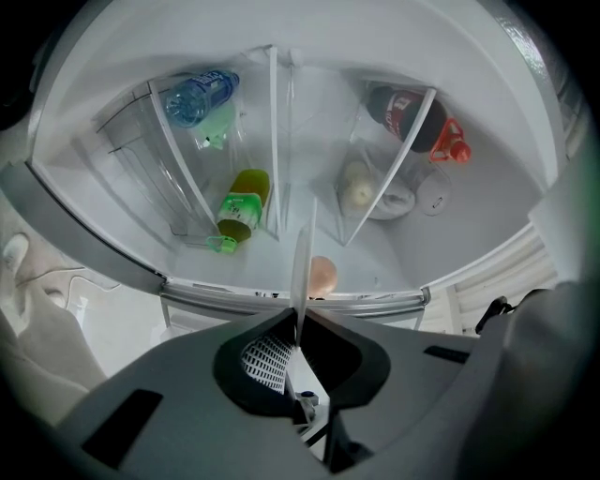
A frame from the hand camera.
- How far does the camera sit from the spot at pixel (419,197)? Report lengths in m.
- approx. 0.334 meters
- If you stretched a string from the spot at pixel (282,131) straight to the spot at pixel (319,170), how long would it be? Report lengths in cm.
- approx. 19.2 centimeters
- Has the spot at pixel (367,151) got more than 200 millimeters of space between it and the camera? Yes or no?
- yes
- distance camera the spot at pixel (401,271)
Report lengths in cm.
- approx. 38.8 centimeters
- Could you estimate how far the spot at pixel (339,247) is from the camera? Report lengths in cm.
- approx. 42.1 centimeters
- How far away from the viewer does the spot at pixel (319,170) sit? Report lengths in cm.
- approx. 50.3 centimeters
